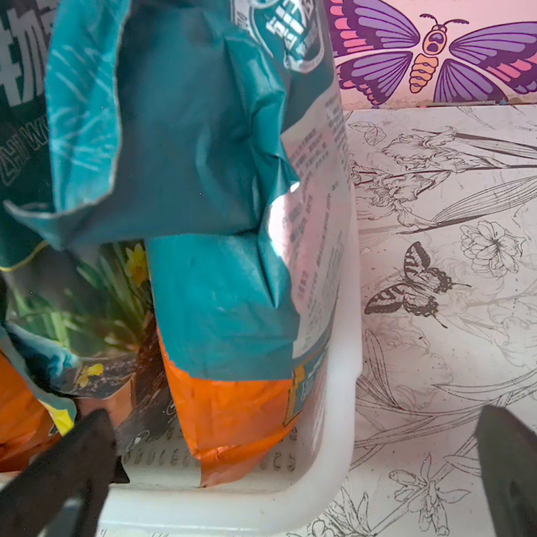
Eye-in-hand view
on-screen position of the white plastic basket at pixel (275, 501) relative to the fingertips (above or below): below
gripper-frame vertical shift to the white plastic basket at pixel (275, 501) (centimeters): 8.0 down
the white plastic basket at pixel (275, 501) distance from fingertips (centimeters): 8.5
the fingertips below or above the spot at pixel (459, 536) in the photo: above
